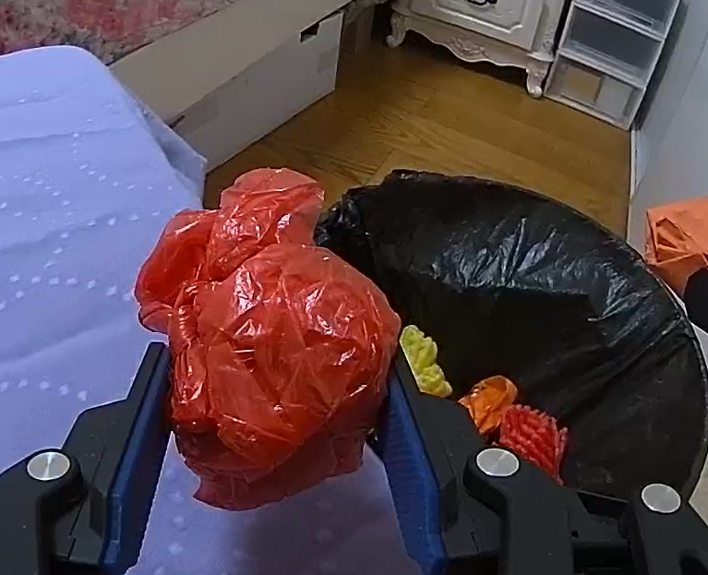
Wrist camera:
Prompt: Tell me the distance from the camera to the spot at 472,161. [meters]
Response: 1.39 meters

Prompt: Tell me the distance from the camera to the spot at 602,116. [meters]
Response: 1.68 meters

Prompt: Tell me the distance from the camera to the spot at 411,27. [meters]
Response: 1.70 meters

